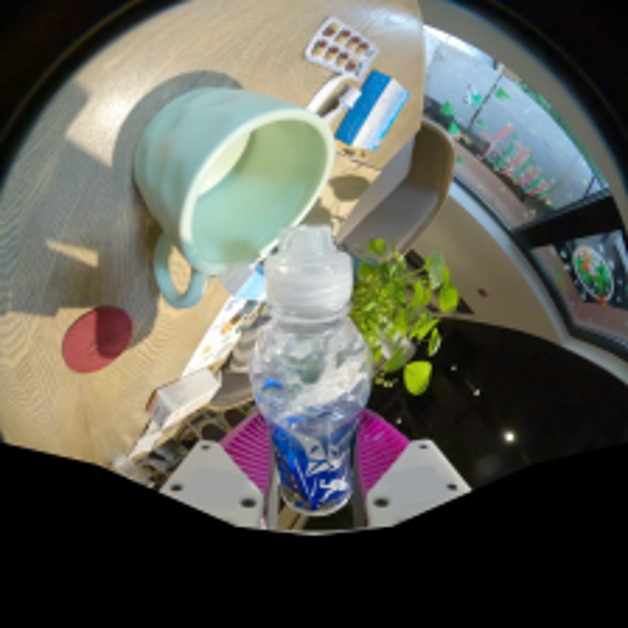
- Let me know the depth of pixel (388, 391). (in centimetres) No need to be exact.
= 543
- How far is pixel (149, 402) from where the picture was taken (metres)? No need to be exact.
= 0.35
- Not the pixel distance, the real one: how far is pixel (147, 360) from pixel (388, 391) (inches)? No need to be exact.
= 228
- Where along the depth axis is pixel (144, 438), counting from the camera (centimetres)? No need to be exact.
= 44
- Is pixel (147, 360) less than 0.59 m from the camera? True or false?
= true
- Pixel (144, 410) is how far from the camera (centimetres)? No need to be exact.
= 35
